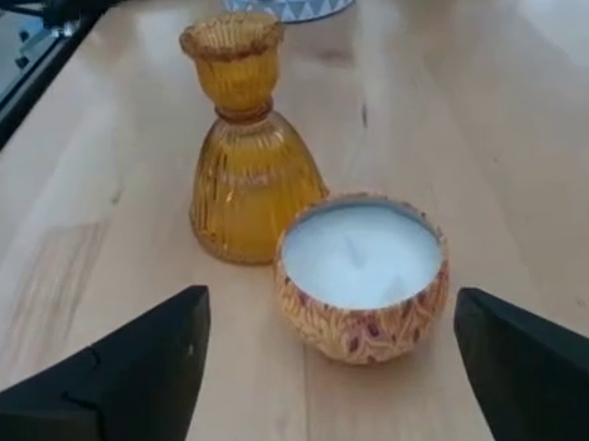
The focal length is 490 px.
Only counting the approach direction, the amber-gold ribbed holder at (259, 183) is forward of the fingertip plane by 0.100 meters.
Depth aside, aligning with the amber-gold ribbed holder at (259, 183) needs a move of 0.025 meters to the left and 0.002 meters up.
